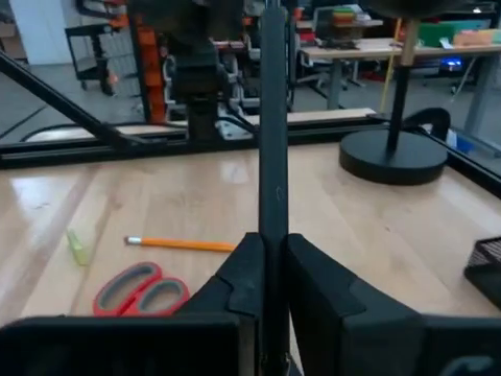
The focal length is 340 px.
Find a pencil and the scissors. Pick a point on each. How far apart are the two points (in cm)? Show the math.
Pencil: pixel (171, 243), depth ≈ 36.1 cm
Scissors: pixel (125, 298), depth ≈ 29.7 cm
Difference across the image ≈ 4.7 cm
Depth difference = 36.1 − 29.7 = 6.4 cm
Distance = √(difference across the image² + depth difference²) = √(4.7² + 6.4²) = 7.9 cm
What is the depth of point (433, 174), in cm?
45.9
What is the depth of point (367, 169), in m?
0.470
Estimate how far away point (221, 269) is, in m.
0.078
